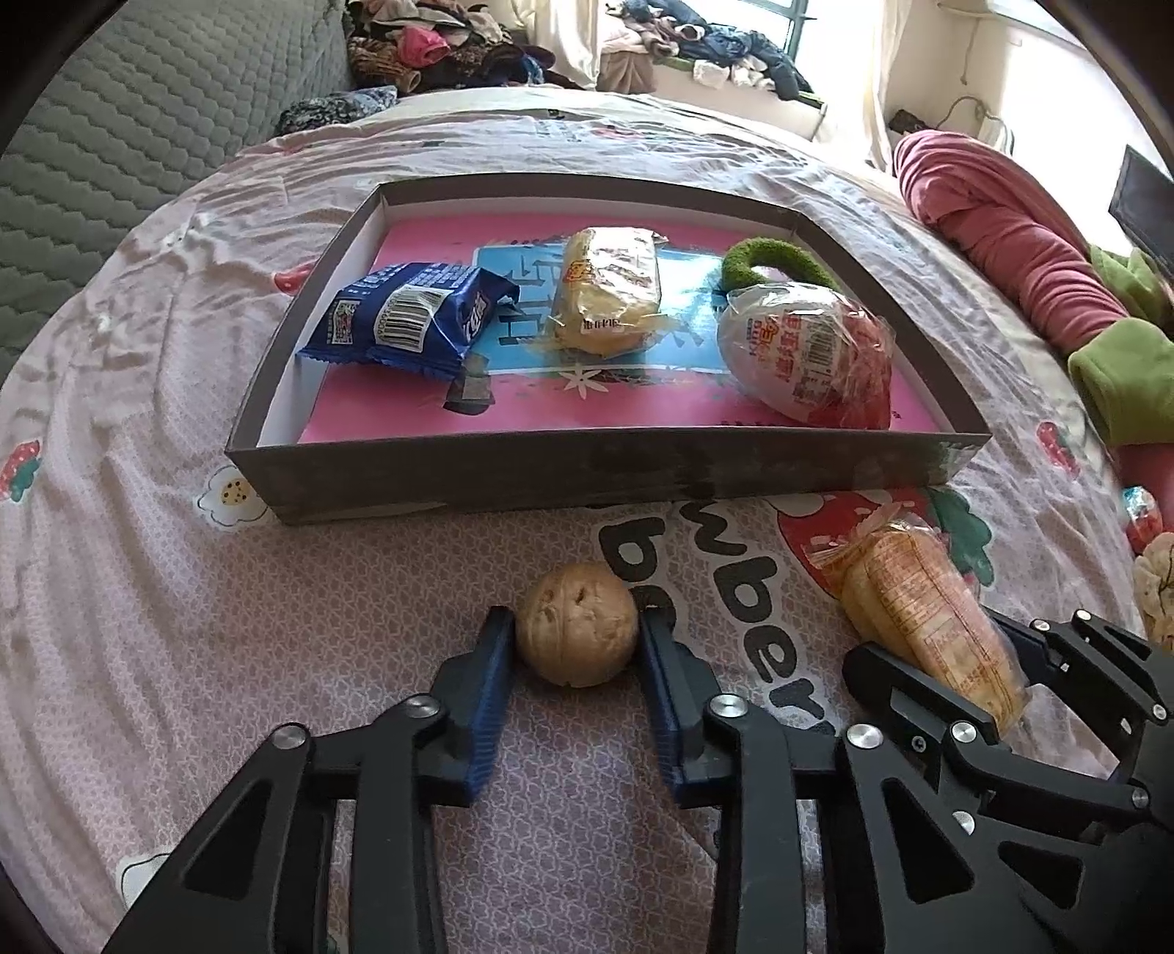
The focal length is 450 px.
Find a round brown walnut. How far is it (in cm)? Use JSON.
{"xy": [577, 635], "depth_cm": 10.5}
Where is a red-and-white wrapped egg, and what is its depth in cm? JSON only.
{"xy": [808, 353], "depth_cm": 13.6}
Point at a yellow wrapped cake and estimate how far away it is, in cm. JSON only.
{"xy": [610, 290], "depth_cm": 16.0}
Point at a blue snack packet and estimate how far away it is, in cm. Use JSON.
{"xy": [412, 323], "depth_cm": 14.4}
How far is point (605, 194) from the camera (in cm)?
25.2
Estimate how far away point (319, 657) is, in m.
0.105
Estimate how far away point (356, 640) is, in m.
0.111
